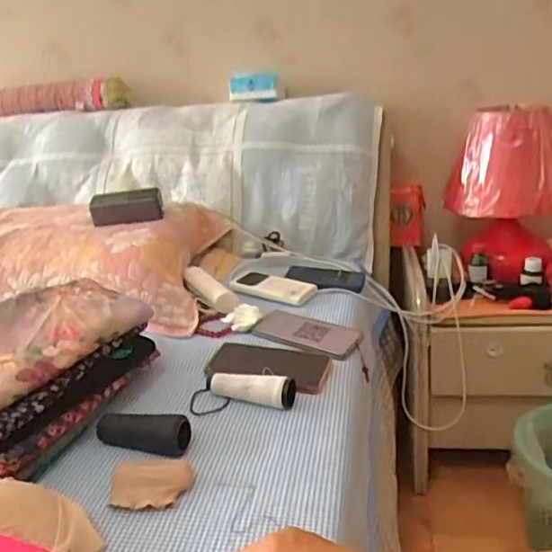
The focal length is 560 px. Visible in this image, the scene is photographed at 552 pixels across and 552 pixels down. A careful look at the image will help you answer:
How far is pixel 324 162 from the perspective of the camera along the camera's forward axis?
1200mm

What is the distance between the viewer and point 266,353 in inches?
31.45

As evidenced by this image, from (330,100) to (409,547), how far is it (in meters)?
0.926

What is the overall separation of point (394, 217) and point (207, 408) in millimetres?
894

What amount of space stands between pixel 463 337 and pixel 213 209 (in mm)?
572

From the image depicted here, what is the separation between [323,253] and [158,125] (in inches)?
18.26

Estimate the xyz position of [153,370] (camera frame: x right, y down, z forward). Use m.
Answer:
(-0.170, 0.132, 0.780)

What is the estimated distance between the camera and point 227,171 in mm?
1188

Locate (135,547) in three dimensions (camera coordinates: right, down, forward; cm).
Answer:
(-12.6, 24.4, 50.4)

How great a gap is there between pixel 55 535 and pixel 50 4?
4.532 ft

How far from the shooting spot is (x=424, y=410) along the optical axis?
113.6 cm

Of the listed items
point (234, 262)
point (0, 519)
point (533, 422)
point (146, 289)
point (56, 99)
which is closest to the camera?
point (0, 519)

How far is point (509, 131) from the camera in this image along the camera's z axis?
1.095 m

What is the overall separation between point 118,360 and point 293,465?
0.260 metres

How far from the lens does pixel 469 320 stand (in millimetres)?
1083

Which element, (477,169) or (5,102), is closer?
(477,169)

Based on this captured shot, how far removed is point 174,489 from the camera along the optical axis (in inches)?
21.86

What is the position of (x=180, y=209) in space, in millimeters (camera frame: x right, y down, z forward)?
(-188, -132, 1105)

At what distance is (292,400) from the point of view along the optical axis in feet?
2.314

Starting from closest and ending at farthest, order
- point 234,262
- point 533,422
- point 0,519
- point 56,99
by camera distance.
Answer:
1. point 0,519
2. point 533,422
3. point 234,262
4. point 56,99

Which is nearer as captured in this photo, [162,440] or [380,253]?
[162,440]

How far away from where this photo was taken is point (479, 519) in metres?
1.166

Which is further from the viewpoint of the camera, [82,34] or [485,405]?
[82,34]
